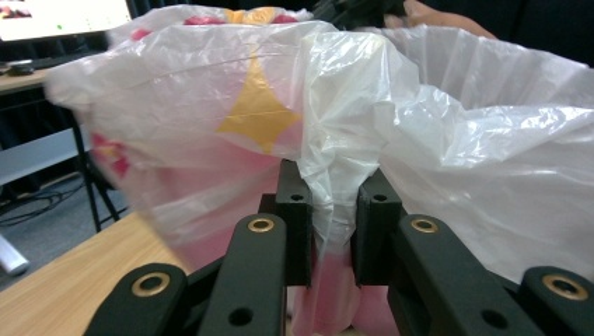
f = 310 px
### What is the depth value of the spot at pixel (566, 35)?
Maybe 99.9 centimeters.

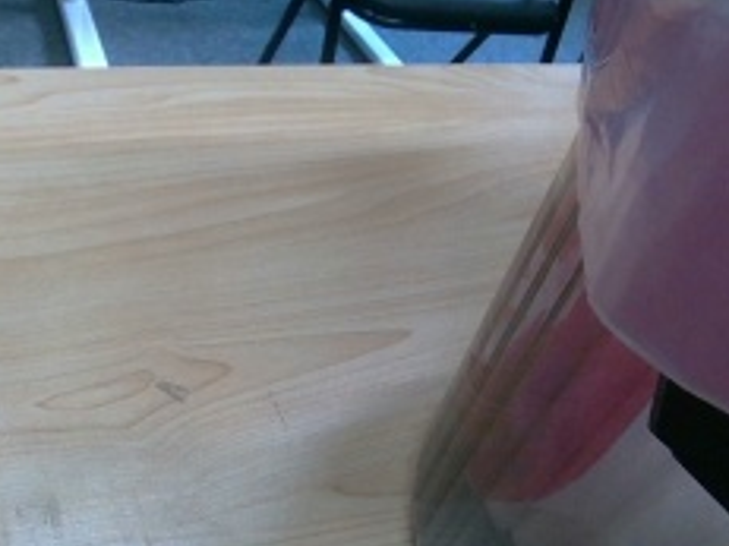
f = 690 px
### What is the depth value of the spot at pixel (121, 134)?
Maybe 30.1 centimeters.

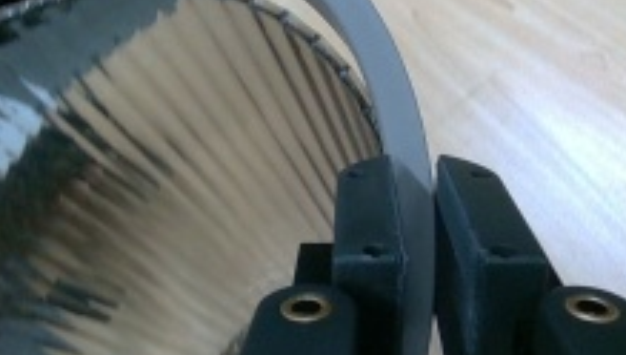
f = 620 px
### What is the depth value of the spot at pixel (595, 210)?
Maybe 36.2 centimeters.

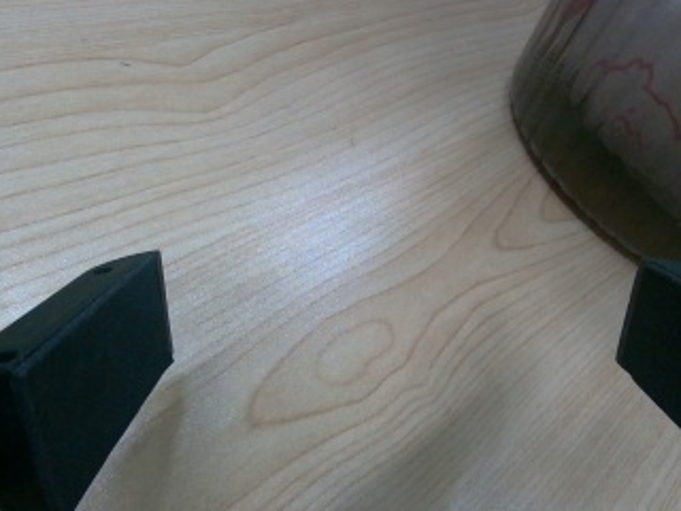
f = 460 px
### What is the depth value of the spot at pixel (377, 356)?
Maybe 12.1 centimeters.

